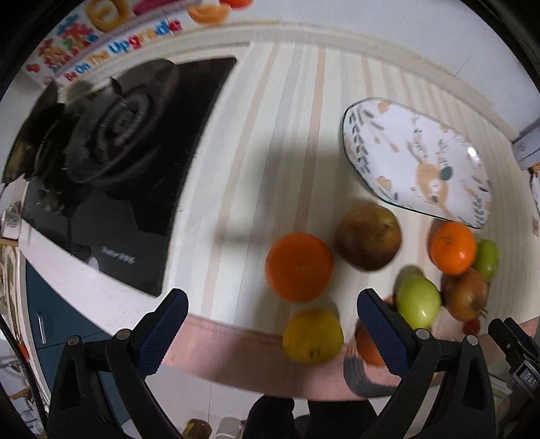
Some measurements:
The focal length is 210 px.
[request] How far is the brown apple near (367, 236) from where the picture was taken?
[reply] 16.1 cm
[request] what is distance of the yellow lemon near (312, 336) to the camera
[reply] 15.4 cm
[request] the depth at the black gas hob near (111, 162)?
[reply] 23.2 cm
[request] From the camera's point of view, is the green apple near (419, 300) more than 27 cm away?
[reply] no
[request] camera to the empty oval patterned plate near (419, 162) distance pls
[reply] 21.8 cm
